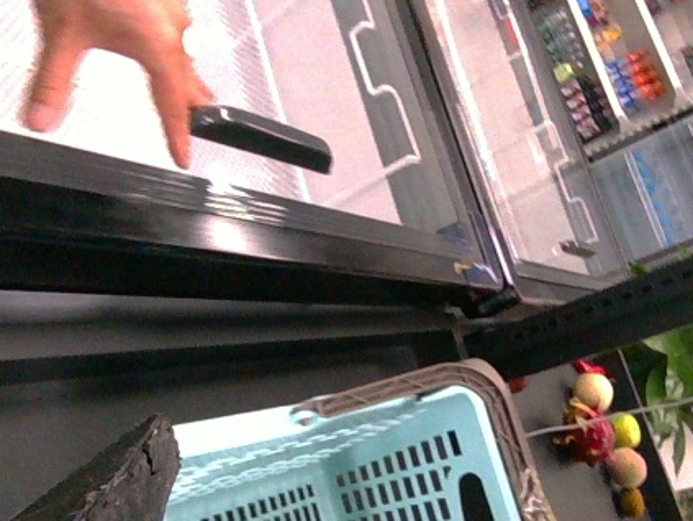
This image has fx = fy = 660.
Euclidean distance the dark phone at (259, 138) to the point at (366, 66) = 451 millimeters
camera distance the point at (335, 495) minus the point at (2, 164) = 296 millimeters
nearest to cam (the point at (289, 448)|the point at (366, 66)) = the point at (289, 448)
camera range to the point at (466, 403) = 599 millimeters
